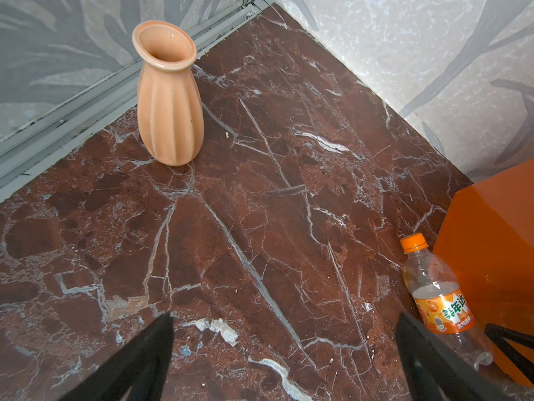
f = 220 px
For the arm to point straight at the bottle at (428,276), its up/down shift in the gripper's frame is 0.12 m down.
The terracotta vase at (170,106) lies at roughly 0.18 m from the camera.
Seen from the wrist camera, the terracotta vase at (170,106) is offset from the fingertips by 0.09 m to the left.
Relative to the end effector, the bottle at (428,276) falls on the right.
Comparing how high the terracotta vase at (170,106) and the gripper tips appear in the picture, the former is higher.
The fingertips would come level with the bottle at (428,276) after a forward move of 0.15 m.
